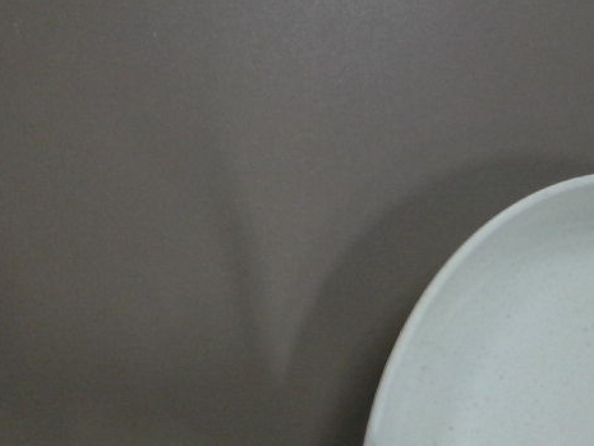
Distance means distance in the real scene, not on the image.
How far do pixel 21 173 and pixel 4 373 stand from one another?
0.054 meters

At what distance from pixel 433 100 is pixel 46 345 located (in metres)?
0.141

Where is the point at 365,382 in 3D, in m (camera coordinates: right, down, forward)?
(0.021, 0.049, 0.182)

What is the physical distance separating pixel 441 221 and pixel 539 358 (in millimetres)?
54

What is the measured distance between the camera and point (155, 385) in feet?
0.556

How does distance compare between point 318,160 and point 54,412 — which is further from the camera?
point 318,160

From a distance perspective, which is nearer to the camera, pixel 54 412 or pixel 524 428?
pixel 54 412

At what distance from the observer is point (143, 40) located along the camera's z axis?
7.15 inches

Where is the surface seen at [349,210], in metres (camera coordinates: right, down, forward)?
(0.017, -0.004, 0.189)

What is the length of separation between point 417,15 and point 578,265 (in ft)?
0.333

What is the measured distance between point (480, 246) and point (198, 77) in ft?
0.328

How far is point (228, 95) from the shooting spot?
0.185 m

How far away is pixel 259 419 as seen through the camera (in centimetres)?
17.4

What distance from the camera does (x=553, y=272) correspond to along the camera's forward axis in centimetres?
19.2

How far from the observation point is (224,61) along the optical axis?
0.186 meters

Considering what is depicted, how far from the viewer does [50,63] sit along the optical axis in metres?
0.175

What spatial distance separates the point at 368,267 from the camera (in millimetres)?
187

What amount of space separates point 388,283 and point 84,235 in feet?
0.300

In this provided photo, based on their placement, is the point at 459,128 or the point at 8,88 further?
the point at 459,128

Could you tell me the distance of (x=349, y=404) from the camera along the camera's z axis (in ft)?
0.591

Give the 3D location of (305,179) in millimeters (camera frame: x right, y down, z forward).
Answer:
(3, -14, 187)
